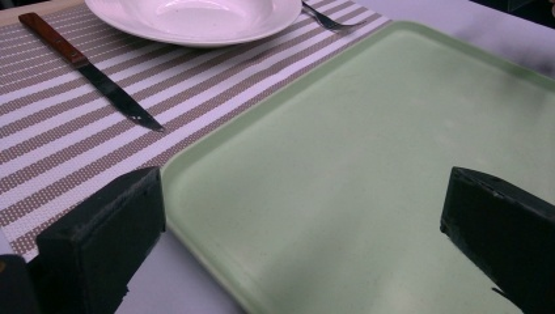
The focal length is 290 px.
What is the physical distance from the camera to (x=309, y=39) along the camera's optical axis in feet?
1.064

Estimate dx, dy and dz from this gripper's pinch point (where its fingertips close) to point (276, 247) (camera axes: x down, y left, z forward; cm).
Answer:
(4.4, 1.0, 4.8)

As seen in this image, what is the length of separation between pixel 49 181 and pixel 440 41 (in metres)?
0.419

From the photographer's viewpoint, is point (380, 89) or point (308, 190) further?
point (380, 89)

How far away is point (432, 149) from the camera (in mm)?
229

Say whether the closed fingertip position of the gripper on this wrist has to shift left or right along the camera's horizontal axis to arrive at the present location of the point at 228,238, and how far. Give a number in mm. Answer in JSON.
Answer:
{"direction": "left", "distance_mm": 38}

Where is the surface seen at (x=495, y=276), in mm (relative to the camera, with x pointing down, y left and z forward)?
(30, -55, 71)

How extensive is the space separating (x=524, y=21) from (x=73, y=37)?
0.602m

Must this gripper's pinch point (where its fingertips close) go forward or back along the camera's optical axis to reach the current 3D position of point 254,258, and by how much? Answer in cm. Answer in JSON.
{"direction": "forward", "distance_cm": 4.2}

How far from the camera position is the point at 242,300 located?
13.4cm

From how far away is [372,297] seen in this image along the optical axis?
15.0 centimetres

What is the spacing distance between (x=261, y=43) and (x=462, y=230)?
275mm

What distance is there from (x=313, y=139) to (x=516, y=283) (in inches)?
6.35

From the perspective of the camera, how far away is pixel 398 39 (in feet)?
1.132

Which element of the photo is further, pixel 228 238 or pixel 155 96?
pixel 155 96

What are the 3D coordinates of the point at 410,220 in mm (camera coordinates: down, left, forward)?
(41, -86, 184)

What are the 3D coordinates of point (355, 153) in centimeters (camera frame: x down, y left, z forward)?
(-0.3, -5.9, 21.5)

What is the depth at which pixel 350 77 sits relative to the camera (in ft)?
0.912

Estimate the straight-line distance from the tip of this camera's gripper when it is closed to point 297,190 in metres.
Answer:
0.076

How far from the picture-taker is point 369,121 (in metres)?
0.242

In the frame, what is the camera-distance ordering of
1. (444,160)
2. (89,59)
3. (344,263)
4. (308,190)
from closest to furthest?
(344,263) → (308,190) → (444,160) → (89,59)

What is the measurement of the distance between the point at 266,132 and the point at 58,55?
203 mm

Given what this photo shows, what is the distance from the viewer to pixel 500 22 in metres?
0.420

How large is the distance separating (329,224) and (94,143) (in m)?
0.168

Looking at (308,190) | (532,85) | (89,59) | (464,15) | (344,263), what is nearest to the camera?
(344,263)

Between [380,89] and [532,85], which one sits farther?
[532,85]

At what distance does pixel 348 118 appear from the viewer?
0.241 meters
